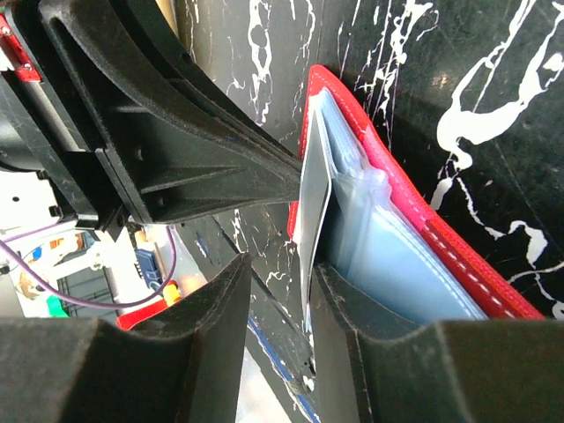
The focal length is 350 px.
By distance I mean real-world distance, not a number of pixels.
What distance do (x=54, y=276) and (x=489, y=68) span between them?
5.302ft

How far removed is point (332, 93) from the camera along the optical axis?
0.457 feet

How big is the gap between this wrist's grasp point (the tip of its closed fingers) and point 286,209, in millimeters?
70

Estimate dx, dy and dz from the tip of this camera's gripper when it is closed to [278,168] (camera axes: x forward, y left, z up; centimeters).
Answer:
(1.0, 0.1, 4.1)

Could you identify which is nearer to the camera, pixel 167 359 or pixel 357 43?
pixel 167 359

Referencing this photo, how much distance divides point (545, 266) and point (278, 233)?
158mm

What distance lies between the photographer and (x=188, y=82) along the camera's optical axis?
144 mm

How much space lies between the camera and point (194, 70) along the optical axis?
0.15 m

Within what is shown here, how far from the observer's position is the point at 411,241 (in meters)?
0.10

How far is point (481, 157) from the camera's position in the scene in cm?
10.3

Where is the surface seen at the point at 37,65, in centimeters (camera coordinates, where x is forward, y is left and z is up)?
(10.4, 7.5, 4.6)

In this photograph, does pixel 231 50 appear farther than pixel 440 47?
Yes

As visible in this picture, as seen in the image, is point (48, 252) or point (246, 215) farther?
point (48, 252)

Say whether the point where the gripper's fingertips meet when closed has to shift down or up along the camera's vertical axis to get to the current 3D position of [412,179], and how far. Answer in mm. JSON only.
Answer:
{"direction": "up", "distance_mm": 33}

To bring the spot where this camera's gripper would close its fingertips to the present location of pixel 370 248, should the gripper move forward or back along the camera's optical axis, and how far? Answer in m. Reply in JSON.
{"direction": "back", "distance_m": 0.042}

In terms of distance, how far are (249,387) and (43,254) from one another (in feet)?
4.25

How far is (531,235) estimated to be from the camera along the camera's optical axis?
0.318 ft

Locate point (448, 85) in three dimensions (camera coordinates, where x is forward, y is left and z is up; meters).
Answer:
(0.105, -0.051, 0.040)

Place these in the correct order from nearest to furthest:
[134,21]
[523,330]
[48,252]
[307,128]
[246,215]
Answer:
[523,330] < [134,21] < [307,128] < [246,215] < [48,252]

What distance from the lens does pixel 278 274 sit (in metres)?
0.26

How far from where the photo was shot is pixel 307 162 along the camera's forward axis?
5.82 inches

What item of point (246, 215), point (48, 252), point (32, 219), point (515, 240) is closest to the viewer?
point (515, 240)

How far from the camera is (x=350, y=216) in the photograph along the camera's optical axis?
111 mm

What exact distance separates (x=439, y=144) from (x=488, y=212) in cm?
2.7

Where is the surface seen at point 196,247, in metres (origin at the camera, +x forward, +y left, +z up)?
(0.459, 0.115, -0.043)

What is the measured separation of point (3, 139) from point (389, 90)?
0.15 meters

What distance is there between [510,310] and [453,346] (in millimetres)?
66
